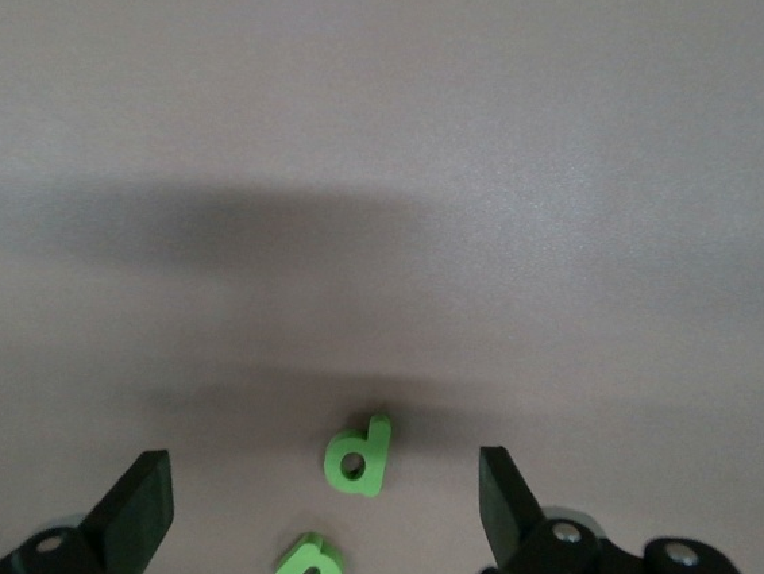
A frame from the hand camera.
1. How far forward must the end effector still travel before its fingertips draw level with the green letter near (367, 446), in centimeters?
That'd be 4.7 centimeters.
